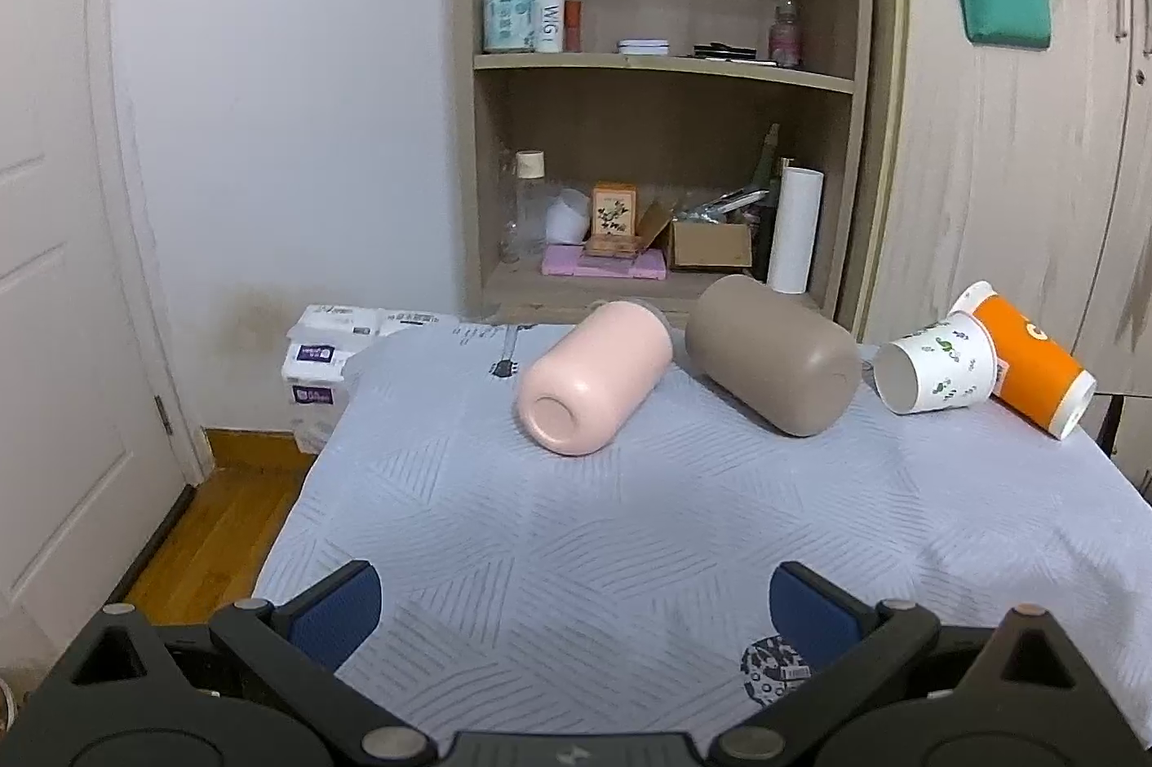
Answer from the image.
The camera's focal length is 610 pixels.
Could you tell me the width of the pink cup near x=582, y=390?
5.8 centimetres.

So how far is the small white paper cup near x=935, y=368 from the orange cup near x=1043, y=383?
11.7 centimetres.

